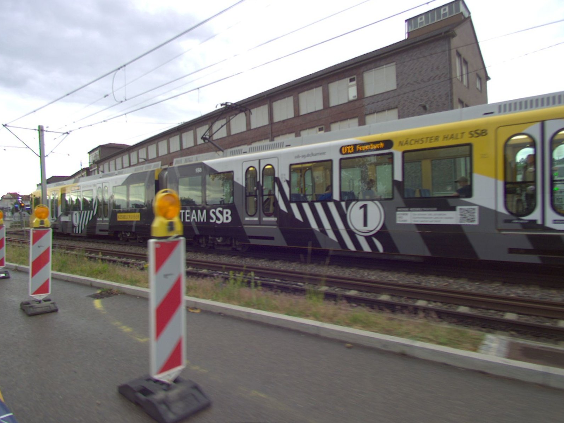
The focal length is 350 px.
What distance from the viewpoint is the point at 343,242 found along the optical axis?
32.0 feet

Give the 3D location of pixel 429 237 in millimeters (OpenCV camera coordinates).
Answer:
(3414, 581, 8451)

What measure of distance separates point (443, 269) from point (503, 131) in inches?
128

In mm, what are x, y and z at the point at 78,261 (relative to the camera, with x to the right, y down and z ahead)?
(-5745, 1359, 9537)

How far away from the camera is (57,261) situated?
30.6ft

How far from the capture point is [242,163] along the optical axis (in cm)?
1189

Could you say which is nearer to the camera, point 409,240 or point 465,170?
point 465,170

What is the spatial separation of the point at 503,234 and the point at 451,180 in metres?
1.48

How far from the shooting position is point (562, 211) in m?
7.07

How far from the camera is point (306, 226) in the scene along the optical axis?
1041 centimetres

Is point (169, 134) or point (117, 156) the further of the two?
point (117, 156)

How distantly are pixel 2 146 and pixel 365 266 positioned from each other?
23045 mm

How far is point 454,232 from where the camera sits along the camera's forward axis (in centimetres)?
816

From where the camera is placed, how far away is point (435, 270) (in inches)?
344

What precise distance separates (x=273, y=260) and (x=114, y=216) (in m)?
11.1

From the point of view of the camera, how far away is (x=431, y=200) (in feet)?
27.5

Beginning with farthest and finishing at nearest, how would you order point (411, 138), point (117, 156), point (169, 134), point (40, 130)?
1. point (117, 156)
2. point (169, 134)
3. point (40, 130)
4. point (411, 138)

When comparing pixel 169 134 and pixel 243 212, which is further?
pixel 169 134

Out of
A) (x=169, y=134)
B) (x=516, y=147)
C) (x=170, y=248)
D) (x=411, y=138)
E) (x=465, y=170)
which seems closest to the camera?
(x=516, y=147)

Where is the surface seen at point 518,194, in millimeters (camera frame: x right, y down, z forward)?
(4829, -343, 7600)

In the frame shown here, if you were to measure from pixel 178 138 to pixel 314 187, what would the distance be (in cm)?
5034

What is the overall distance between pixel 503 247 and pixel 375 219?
2.72 metres

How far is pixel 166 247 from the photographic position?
14468mm
